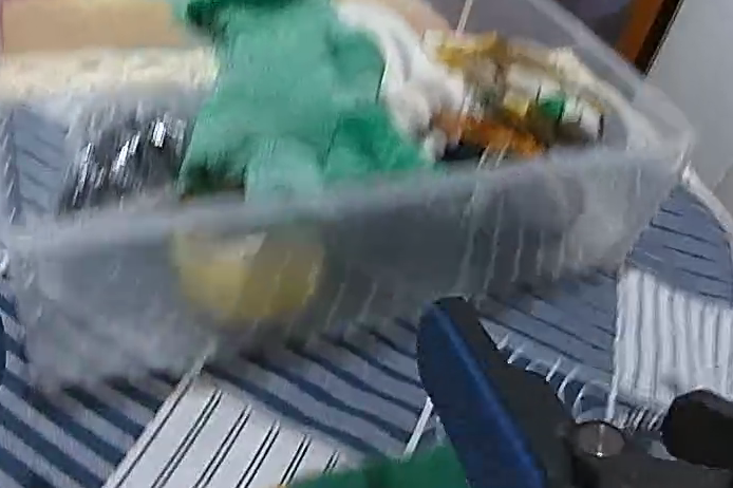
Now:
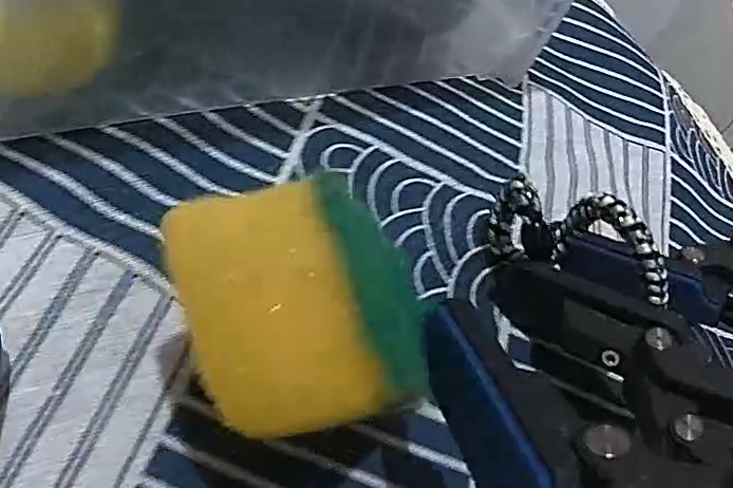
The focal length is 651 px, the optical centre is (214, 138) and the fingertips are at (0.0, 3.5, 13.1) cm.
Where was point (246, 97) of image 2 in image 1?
[412, 304]
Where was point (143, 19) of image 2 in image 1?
[339, 253]
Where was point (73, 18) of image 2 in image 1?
[301, 272]
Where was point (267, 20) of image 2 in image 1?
[430, 245]
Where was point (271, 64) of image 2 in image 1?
[425, 273]
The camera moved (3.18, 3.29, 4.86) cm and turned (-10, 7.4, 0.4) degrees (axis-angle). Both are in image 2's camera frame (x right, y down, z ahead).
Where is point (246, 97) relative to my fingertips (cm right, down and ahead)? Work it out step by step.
Same point in image 1: (412, 304)
Lens distortion: too large to triangulate
Depth by eye ≈ 18.4 cm
Right of the camera = (x − centre x) × depth / focal length = (246 − 214) × 18.4 / 651 = 0.9 cm
Down from the camera = (y − centre y) × depth / focal length = (97 − 138) × 18.4 / 651 = -1.2 cm
Offset = (right, down, depth) − fingertips = (0.9, -1.2, 18.4) − (0.0, 3.5, 13.1) = (0.9, -4.7, 5.3) cm
Between the fingers? no
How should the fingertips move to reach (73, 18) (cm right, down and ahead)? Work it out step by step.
Same point in image 1: (301, 272)
Lens distortion: small
With the camera's turn undone = (301, 272) rotated by (10, -7.4, -0.4) degrees = (216, 155)
Parallax in x = 216 − 73 = 143 px
Pixels from centre = 216 − 214 = 2 px
Depth = (focal length × move right − pixels from centre × move ahead) / parallax = (651 × 3.18 − 2 × 4.86) / 143 = (2070.18 − 9.72) / 143 = 2060.46 / 143 = 14.4 cm
Right of the camera = (x − centre x) × depth / focal length = (73 − 214) × 14.4 / 651 = -3.1 cm
Down from the camera = (y − centre y) × depth / focal length = (18 − 138) × 14.4 / 651 = -2.7 cm
Offset = (right, down, depth) − fingertips = (-3.1, -2.7, 14.4) − (0.0, 3.5, 13.1) = (-3.1, -6.2, 1.3) cm
Between the fingers? no
